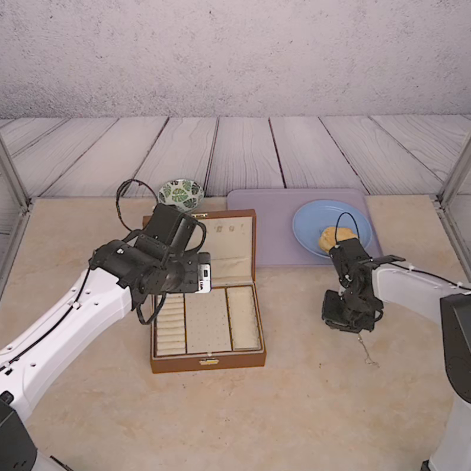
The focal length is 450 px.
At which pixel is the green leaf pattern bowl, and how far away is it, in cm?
(185, 194), 121.7 cm
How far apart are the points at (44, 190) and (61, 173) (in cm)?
9.3
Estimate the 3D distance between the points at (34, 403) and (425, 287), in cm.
50.6
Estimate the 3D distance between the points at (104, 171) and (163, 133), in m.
0.209
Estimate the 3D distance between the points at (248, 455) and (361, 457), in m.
0.206
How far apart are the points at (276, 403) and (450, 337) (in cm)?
43.2
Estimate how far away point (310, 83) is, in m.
1.009
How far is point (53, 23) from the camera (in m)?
0.912
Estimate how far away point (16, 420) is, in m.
0.416
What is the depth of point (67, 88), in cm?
102.6
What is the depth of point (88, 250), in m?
1.133
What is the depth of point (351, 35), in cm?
93.0
